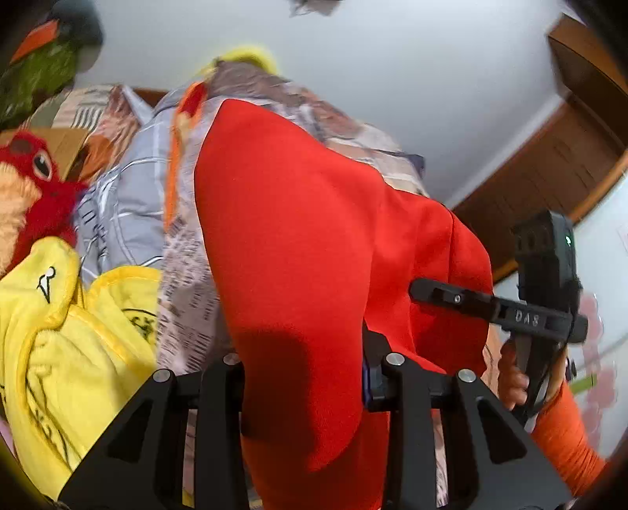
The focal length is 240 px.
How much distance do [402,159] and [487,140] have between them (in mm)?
1602

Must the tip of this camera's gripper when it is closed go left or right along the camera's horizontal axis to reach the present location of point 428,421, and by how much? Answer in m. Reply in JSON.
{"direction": "right", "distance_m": 0.031}

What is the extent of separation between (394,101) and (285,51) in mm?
694

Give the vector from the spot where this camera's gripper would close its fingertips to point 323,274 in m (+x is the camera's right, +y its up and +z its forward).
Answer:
(0.003, 0.027, -0.048)

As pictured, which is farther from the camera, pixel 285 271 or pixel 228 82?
pixel 228 82

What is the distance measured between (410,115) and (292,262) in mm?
1596

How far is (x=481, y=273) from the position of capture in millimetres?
151

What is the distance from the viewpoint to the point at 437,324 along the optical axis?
0.502ft

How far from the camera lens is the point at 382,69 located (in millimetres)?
982

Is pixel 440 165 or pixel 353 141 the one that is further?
pixel 440 165

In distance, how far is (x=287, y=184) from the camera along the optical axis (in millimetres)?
90

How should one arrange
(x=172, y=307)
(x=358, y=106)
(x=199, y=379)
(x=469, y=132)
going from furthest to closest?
(x=469, y=132) > (x=358, y=106) > (x=172, y=307) > (x=199, y=379)

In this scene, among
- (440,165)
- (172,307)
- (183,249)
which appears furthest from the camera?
(440,165)

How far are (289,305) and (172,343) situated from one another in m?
0.21

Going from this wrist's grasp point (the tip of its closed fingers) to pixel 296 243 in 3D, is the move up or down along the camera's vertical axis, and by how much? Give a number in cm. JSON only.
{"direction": "up", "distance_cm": 3.8}

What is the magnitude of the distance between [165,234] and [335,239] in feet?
0.91

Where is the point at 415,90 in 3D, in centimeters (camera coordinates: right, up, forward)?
(60.1, 96.7, 110.0)

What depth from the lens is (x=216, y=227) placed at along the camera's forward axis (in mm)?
89

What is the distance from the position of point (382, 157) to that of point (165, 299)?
0.56 meters

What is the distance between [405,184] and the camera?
542 millimetres

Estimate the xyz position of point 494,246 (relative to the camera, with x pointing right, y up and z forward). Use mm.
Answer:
(1485, 53, 1589)

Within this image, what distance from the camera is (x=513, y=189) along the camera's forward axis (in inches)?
57.17

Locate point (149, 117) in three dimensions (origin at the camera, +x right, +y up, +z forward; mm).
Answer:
(-448, 367, 460)

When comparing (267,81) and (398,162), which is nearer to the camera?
(267,81)

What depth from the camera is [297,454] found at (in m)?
0.06

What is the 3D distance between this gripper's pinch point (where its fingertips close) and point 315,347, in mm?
58

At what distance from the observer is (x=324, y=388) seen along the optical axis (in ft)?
0.23
